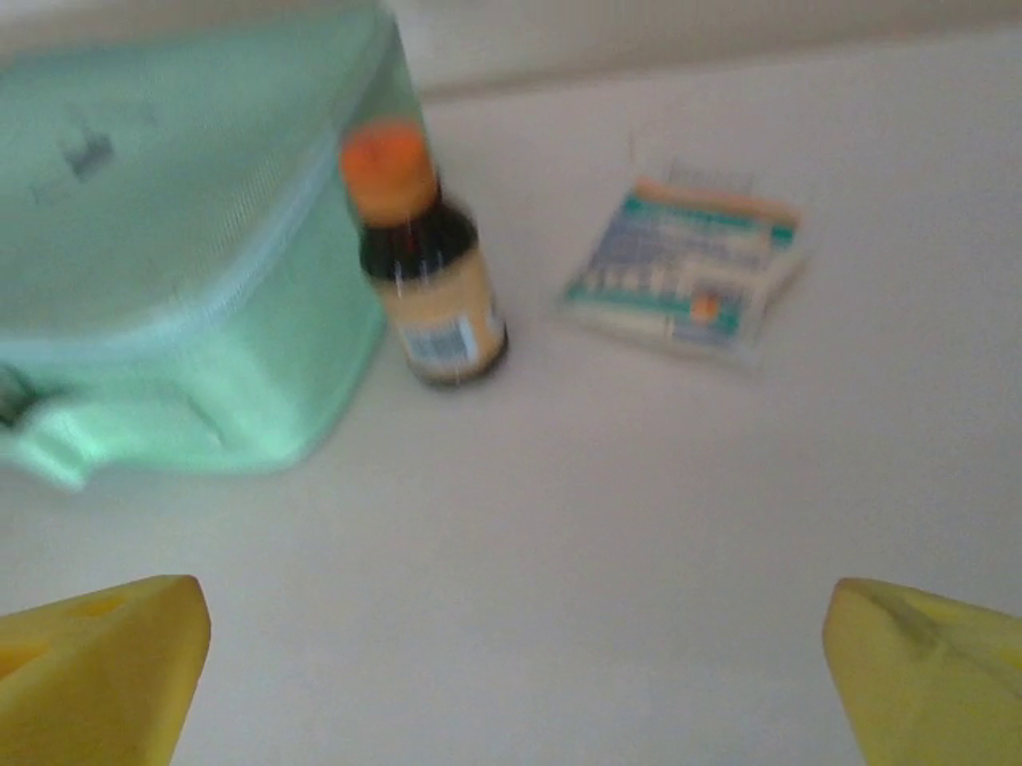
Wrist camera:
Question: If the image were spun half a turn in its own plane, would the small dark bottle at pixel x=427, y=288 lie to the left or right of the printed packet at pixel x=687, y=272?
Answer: right

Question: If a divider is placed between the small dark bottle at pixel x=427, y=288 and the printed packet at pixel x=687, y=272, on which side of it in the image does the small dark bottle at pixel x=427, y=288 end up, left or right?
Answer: left

